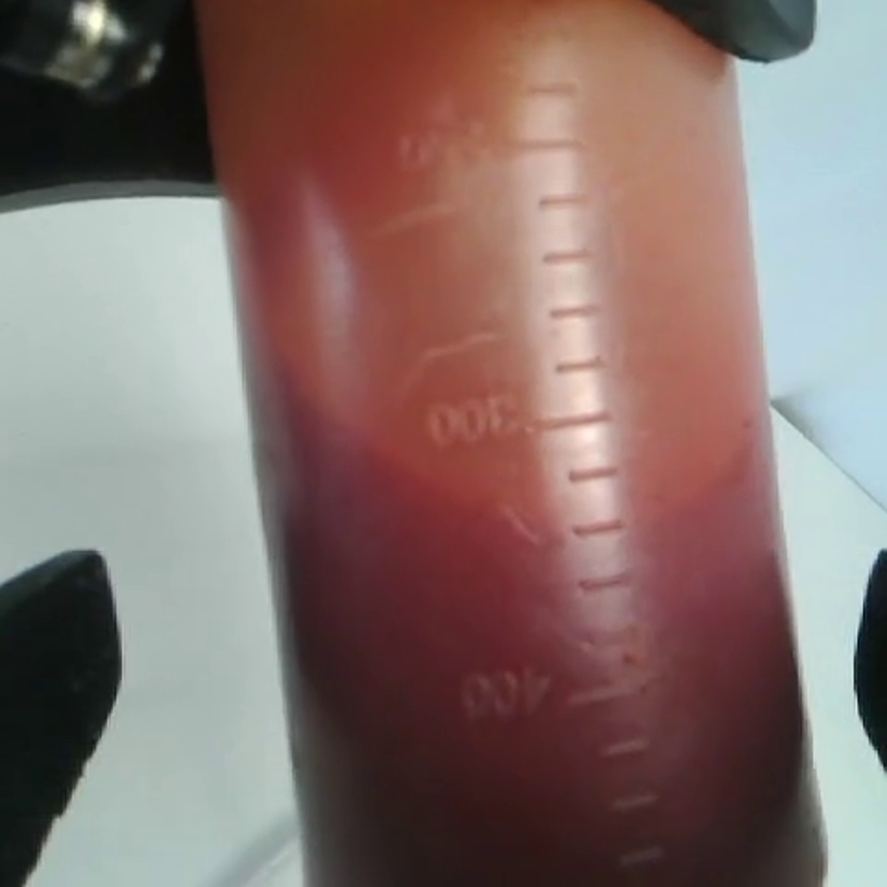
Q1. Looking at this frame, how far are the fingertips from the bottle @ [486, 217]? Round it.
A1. 0.07 m.

